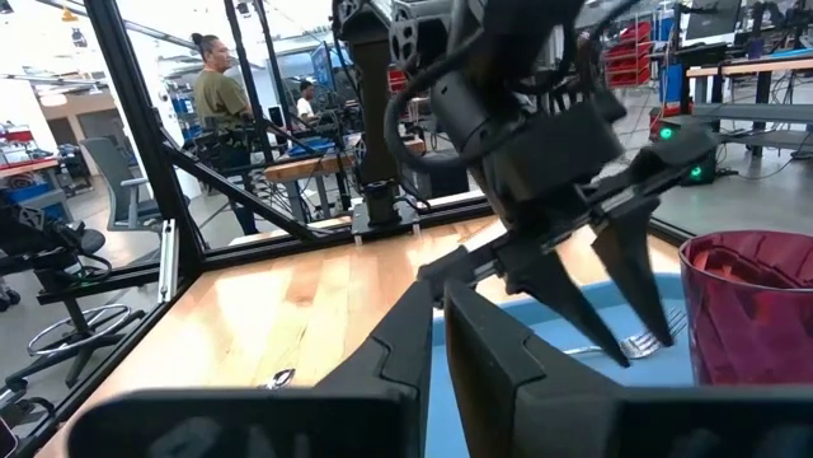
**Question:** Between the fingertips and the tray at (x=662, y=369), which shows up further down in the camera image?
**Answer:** the tray at (x=662, y=369)

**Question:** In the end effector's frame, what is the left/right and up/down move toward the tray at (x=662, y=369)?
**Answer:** 19.9 centimetres right, then 17.3 centimetres down

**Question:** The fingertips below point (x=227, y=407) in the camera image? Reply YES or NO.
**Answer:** NO

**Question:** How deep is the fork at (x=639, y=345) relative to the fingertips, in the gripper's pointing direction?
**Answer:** approximately 21.0 centimetres

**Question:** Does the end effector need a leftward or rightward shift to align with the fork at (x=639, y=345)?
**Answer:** right

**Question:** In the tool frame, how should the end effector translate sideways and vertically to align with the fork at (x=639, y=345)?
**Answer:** 19.7 centimetres right, then 17.3 centimetres down

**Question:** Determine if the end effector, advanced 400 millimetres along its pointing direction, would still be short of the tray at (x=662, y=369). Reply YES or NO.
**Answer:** NO

